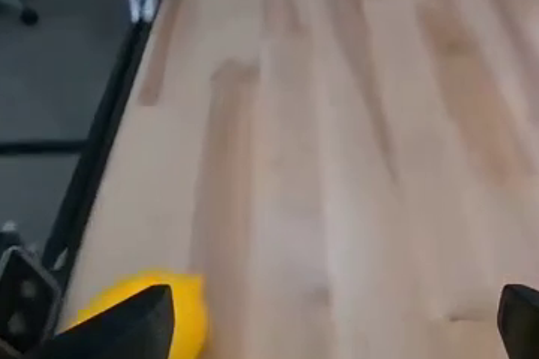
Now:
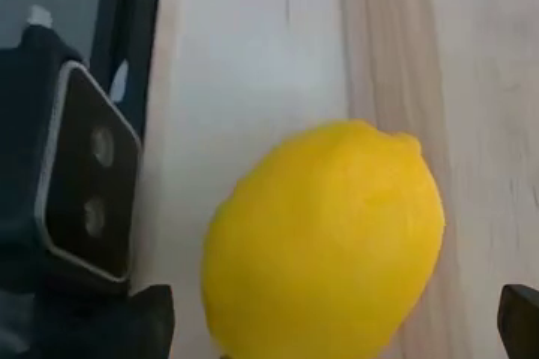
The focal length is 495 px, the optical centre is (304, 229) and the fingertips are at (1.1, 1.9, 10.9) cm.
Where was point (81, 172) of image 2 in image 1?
[12, 301]
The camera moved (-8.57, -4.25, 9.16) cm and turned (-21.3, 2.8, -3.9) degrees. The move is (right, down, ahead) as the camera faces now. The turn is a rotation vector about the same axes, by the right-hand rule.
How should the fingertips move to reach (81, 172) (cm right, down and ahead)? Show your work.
Match in image 1: (12, 301)
Lens distortion: small
With the camera's turn undone = (12, 301) rotated by (21.3, -2.8, 3.9) degrees = (-27, 92)
Parallax in x = -27 - 81 = -108 px
Pixels from centre = -27 - 304 = -331 px
Depth = (focal length * move right - pixels from centre * move ahead) / parallax = (495 * (-8.57) - (-331) * 9.16) / (-108) = (-4242.15 - (-3031.96)) / (-108) = -1210.19 / (-108) = 11.2 cm
Right of the camera = (x - centre x) * depth / focal length = (81 - 304) * 11.2 / 495 = -5.0 cm
Down from the camera = (y - centre y) * depth / focal length = (172 - 229) * 11.2 / 495 = -1.3 cm
From the fingertips = (right, down, depth) - fingertips = (-5.0, -1.3, 11.2) - (1.1, 1.9, 10.9) = (-6.1, -3.2, 0.3) cm
Between the fingers? no
